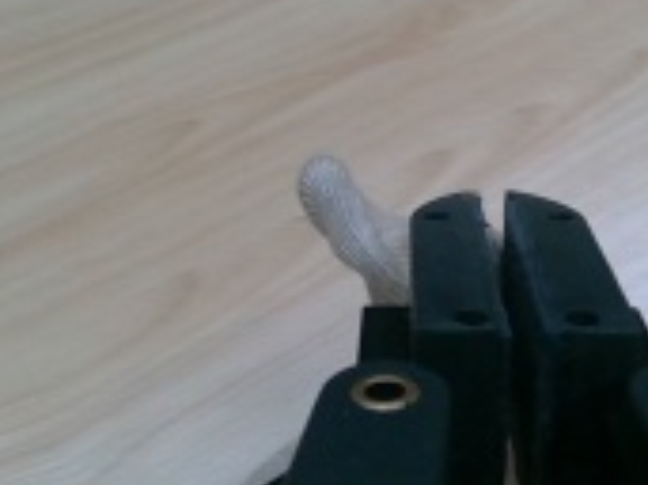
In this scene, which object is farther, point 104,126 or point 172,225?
point 104,126

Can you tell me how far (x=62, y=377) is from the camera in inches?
9.80

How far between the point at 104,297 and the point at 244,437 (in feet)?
0.22

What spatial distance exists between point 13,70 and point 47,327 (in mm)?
122

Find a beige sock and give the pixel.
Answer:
(350, 225)

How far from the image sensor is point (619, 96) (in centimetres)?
27.6

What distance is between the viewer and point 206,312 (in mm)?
253

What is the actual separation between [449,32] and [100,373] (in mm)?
173

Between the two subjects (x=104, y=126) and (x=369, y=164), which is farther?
(x=104, y=126)

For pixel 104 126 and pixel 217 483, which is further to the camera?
pixel 104 126

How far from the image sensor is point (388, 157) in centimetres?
27.6

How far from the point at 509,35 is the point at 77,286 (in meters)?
0.17

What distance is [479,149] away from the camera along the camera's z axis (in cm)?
27.2

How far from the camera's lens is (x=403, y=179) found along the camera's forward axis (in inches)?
10.63

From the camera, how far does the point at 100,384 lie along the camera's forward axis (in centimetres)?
24.5

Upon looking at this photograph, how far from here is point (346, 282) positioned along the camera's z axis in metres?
0.25

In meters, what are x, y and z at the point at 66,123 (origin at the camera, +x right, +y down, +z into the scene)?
(-0.092, -0.044, 0.308)

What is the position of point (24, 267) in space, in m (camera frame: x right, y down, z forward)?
(-0.094, 0.008, 0.274)
